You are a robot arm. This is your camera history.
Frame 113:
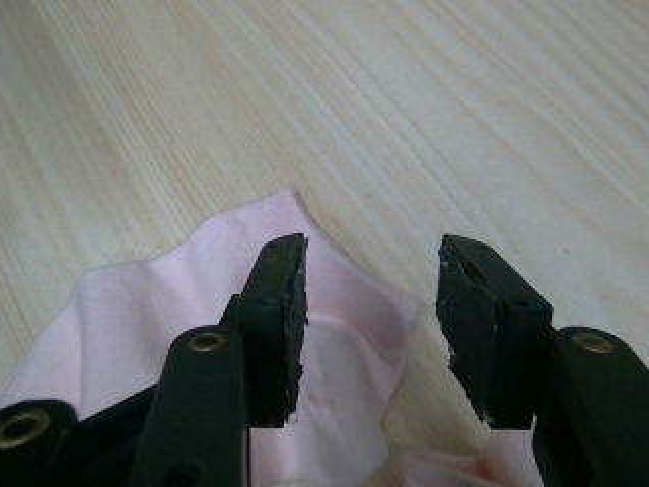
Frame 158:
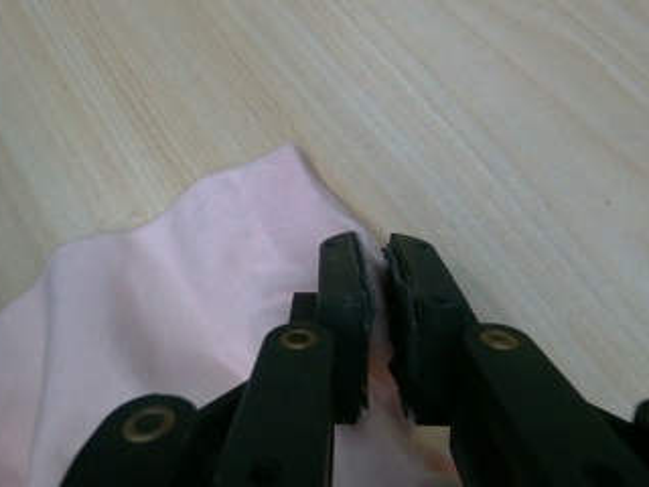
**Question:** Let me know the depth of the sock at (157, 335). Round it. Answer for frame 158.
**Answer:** The distance between the lens and the sock at (157, 335) is 10cm.

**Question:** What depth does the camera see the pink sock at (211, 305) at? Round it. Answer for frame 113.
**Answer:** From where the picture was taken, the pink sock at (211, 305) is about 15cm away.

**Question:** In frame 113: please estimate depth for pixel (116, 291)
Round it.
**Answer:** Pixel (116, 291) appears at a camera distance of 15cm.

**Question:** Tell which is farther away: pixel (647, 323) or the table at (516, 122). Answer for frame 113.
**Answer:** Of pixel (647, 323) and the table at (516, 122), the more remote from the camera is the table at (516, 122).

